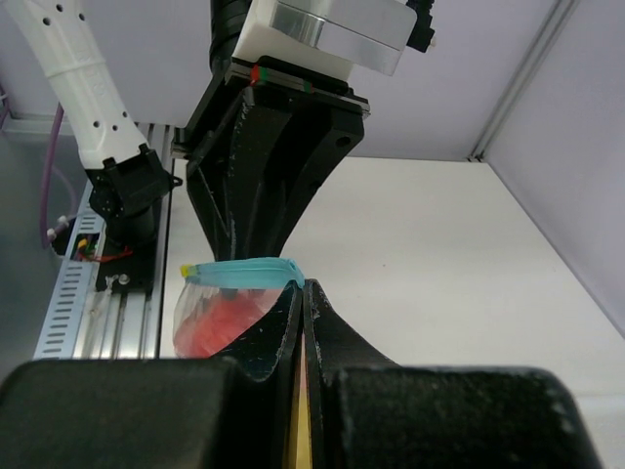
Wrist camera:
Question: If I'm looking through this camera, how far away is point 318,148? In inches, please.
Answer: 7.5 in

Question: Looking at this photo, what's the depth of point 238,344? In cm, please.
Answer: 8.6 cm

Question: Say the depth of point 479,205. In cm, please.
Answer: 78.8 cm

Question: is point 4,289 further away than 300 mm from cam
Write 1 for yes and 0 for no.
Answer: 1

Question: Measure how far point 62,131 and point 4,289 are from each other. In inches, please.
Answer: 13.7 in

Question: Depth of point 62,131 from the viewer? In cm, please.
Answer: 68.9 cm

